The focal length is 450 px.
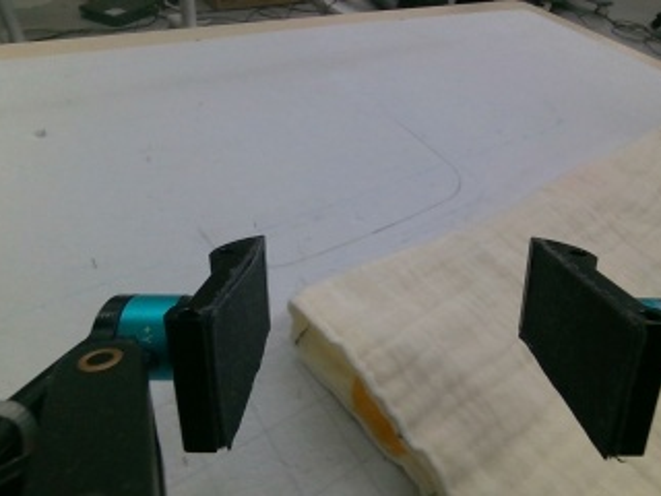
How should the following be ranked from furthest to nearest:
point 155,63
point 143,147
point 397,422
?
point 155,63, point 143,147, point 397,422

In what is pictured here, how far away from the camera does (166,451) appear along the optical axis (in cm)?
13.3

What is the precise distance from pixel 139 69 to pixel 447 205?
0.715 ft

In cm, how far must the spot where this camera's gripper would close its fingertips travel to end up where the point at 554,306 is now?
3.9

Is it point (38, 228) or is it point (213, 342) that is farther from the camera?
point (38, 228)

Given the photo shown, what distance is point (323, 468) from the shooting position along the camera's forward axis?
13.5 cm

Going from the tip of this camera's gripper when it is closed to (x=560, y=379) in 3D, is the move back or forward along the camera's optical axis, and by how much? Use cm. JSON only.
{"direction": "back", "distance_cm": 2.9}

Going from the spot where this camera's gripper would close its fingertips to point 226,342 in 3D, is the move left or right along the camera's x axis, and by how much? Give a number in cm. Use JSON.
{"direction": "left", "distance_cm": 3.3}

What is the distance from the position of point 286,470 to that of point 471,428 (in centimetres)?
5.7

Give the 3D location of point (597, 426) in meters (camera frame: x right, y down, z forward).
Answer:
(0.045, 0.030, 0.072)

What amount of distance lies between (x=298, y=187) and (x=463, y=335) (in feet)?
0.38

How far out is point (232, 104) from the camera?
0.916 ft

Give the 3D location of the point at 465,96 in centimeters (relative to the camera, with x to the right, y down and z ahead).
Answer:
(10.0, -11.2, 32.7)

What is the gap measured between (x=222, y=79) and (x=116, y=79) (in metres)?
0.06

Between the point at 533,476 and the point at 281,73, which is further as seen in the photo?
the point at 281,73

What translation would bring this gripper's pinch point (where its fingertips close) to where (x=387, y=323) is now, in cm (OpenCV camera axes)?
(0.4, 1.8, 3.7)

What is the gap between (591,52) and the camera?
0.44m

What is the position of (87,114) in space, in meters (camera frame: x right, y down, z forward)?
(-0.134, -0.074, 0.254)

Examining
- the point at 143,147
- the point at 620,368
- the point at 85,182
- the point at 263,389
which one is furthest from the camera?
the point at 143,147

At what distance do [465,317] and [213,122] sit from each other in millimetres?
181

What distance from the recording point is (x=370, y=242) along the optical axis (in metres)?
0.21

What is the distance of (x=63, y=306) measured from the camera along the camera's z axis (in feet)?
0.54

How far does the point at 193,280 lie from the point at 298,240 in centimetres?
4.8

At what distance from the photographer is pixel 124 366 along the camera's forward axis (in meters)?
0.06

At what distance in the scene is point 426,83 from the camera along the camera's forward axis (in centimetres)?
33.4

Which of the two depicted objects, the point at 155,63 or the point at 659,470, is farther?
the point at 155,63

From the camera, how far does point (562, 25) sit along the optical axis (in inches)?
19.25
